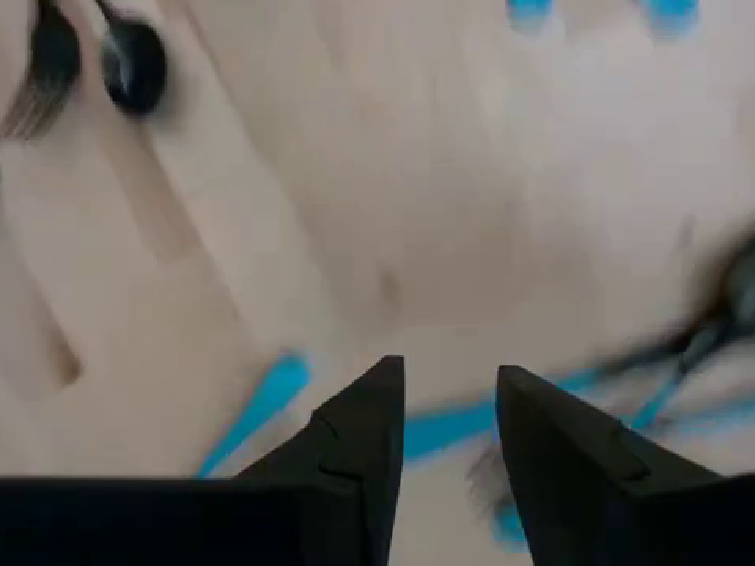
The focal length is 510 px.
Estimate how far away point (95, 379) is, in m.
0.264
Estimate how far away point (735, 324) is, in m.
0.218
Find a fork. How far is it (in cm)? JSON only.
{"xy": [55, 62], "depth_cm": 23.4}
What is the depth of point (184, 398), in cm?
25.9
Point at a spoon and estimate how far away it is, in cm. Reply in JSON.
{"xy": [132, 54], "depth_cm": 21.8}
